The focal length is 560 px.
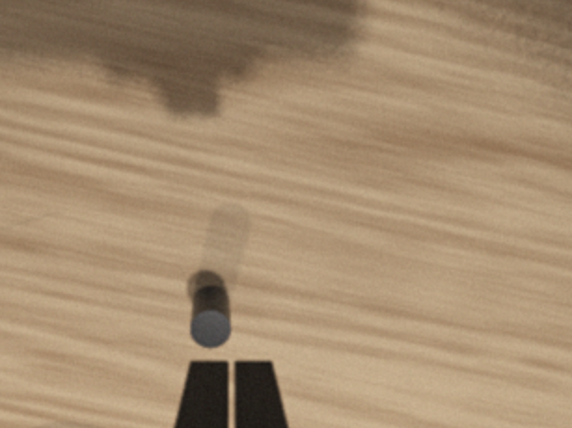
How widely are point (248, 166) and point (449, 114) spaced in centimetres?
9.1

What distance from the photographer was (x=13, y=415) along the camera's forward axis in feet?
0.894

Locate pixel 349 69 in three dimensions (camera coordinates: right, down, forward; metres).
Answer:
(0.026, -0.062, 0.242)

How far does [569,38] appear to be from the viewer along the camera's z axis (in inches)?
9.82

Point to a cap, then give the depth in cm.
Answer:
(211, 317), 24.0 cm

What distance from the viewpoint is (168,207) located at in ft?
0.821

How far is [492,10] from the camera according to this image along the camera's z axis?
0.242 metres

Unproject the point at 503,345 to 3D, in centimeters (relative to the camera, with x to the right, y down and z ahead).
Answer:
(10.6, 6.5, 29.1)

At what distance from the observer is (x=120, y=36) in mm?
226

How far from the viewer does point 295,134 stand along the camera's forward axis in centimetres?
24.7

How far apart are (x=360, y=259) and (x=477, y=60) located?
101mm

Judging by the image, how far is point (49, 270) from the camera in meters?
0.252

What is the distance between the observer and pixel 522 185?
0.267m
